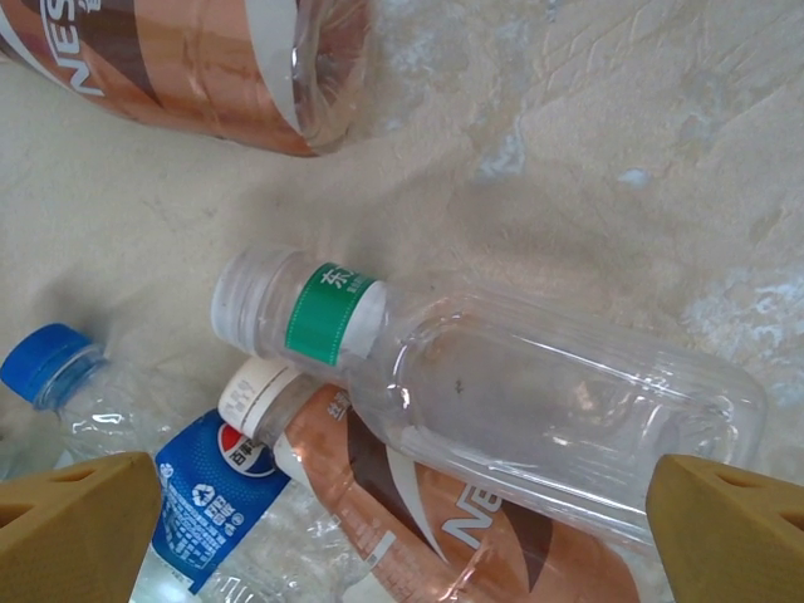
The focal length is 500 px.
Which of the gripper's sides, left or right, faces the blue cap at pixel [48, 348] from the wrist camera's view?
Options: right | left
left
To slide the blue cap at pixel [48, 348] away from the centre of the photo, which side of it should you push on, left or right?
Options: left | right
right
